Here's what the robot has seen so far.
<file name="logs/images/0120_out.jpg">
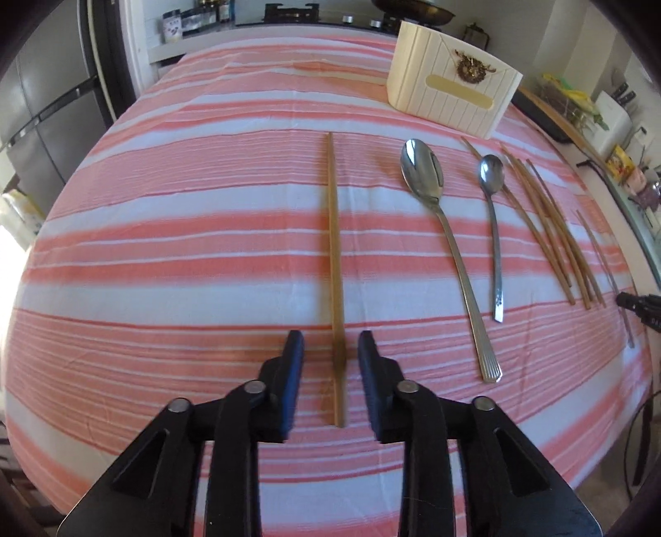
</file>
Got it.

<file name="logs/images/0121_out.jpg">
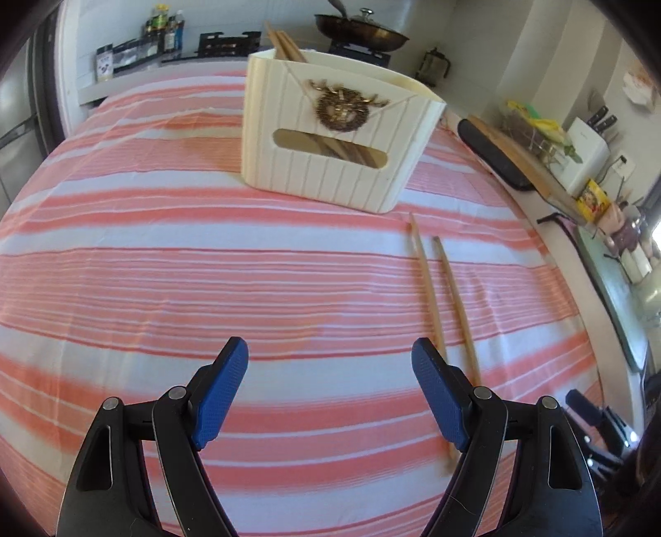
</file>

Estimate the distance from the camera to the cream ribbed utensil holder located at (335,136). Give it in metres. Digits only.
0.177
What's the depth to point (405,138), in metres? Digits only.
0.172
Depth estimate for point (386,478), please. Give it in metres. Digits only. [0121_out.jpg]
0.110
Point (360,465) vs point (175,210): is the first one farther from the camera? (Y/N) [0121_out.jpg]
N
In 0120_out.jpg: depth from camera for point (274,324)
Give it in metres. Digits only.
0.129
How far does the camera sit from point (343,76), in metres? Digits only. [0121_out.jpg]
0.137
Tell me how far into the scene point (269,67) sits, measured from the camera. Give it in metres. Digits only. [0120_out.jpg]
0.320
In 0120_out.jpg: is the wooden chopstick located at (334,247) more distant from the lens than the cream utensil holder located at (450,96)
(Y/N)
N
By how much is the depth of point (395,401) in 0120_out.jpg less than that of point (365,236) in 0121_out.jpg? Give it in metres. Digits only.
0.142
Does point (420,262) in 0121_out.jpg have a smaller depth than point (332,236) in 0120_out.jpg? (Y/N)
N
